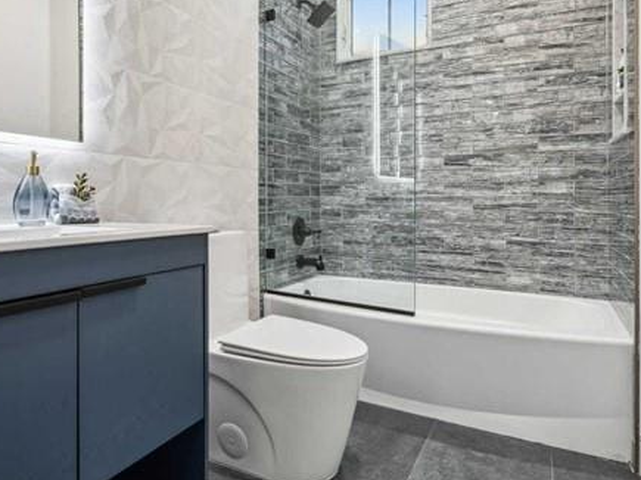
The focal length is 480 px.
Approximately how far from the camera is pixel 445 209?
2.99 m

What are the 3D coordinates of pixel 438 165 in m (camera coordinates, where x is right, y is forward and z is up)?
(0.69, 3.00, 0.45)

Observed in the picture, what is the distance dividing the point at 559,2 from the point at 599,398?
1993 millimetres

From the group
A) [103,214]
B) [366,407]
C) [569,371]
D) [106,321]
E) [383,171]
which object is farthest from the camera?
[383,171]

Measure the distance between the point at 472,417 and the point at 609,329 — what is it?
0.67m

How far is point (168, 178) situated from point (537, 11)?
2206mm

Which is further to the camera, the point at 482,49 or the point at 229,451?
the point at 482,49

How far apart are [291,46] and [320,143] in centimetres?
59

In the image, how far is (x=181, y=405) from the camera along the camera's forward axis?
117 cm

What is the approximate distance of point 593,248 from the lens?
106 inches

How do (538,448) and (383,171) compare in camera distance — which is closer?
(538,448)

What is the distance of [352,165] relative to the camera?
9.56 feet

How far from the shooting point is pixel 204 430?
1.28 m

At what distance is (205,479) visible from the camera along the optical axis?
128 centimetres

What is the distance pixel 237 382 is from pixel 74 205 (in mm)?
791

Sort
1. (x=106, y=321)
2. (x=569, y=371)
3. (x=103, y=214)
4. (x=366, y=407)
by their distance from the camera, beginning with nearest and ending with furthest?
(x=106, y=321), (x=103, y=214), (x=569, y=371), (x=366, y=407)

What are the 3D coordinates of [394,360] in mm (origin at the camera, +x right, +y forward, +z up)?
(322, 2237, -539)

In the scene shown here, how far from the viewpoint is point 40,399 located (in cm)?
81

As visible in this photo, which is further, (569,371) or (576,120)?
(576,120)

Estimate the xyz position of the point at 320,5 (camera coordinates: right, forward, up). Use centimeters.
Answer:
(-1, 291, 142)

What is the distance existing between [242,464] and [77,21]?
1.62 metres

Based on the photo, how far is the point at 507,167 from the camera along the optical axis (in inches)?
112

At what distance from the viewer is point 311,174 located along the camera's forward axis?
9.69ft
